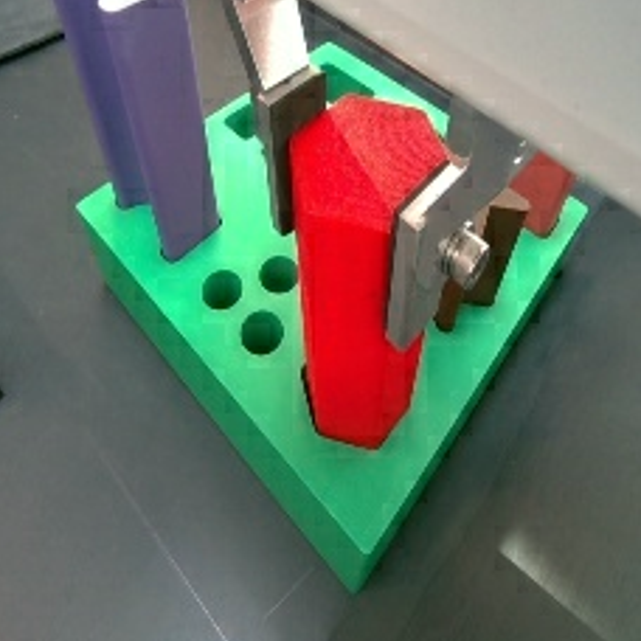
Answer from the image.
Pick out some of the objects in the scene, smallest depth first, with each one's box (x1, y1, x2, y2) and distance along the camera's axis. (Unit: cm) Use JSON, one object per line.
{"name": "dark red block", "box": [290, 96, 447, 447], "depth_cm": 12.9}
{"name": "brown block", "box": [436, 188, 529, 332], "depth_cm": 20.4}
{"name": "green board with holes", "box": [79, 45, 588, 590], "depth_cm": 22.8}
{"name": "dark red block", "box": [509, 152, 576, 236], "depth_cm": 24.9}

